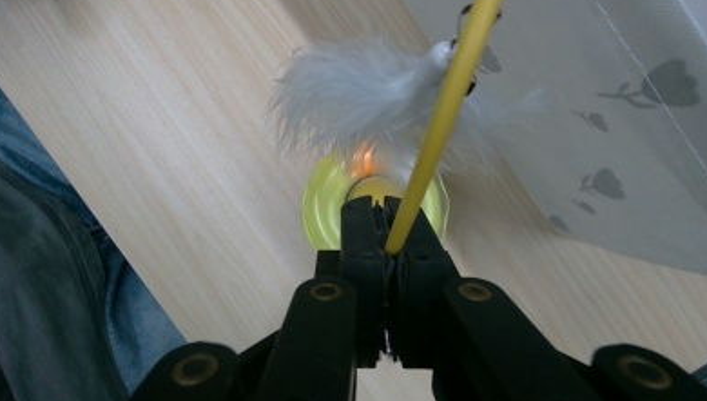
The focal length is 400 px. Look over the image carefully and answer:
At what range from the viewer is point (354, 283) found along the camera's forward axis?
0.08 m

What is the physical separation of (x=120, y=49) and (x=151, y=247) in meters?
0.17

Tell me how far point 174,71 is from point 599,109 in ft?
1.01

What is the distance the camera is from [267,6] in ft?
1.06

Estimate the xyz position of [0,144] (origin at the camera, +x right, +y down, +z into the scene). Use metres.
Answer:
(-0.330, -0.053, 0.358)

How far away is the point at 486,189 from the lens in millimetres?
331

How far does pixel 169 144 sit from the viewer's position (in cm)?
33.1

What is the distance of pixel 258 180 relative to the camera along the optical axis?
0.33m

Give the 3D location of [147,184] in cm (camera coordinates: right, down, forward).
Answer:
(-17.7, -1.4, 33.3)

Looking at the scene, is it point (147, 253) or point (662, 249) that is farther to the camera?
point (147, 253)

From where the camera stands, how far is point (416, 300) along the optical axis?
82 millimetres

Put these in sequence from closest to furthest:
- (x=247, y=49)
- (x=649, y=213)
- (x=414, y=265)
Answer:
1. (x=414, y=265)
2. (x=649, y=213)
3. (x=247, y=49)

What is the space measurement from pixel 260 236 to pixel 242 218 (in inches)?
0.86

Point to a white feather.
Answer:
(359, 89)

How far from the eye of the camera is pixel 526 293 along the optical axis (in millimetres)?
336

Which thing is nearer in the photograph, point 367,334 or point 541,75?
point 367,334

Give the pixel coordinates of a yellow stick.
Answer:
(441,115)

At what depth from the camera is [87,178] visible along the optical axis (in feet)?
1.09
